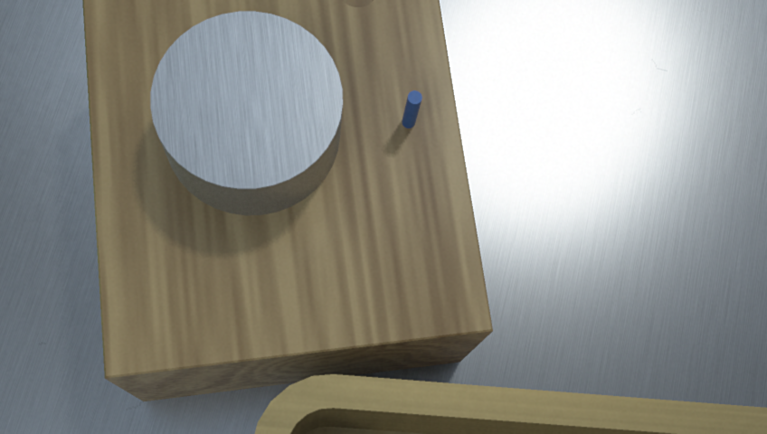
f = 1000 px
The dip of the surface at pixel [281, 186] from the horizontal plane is 89 degrees.
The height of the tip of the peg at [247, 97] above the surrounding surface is 2.6 centimetres.
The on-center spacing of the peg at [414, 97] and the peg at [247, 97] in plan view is 4.6 centimetres.
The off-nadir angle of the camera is 16 degrees.
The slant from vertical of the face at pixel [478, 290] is 90 degrees.
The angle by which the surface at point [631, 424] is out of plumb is 90 degrees.
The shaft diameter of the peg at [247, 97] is 5.1 centimetres.
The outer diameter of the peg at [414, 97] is 0.4 centimetres.
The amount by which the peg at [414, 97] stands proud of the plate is 1.9 centimetres.
